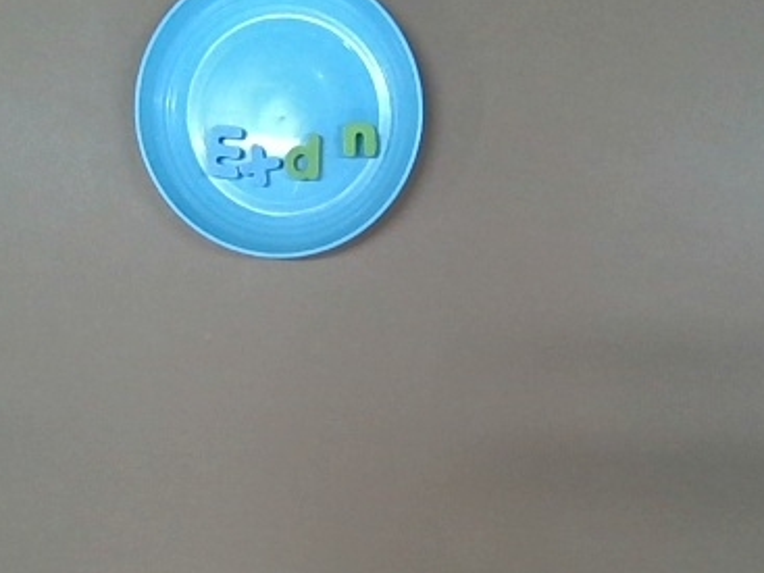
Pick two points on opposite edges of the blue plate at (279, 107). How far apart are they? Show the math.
True size ≈ 19.8 cm
Edge pixels: (136, 109), (421, 109)
Size in the image = 421 − 136 = 285 px
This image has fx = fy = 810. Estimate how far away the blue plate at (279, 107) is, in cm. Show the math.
Distance from the camera = focal length × true size / size in the image = 810 × 19.8 / 285 = 56.3 cm
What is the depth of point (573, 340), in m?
0.595
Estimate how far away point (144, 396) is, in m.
0.610
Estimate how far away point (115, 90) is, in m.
0.579
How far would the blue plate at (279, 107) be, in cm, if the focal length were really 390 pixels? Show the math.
Distance from the camera = focal length × true size / size in the image = 390 × 19.8 / 285 = 27.1 cm
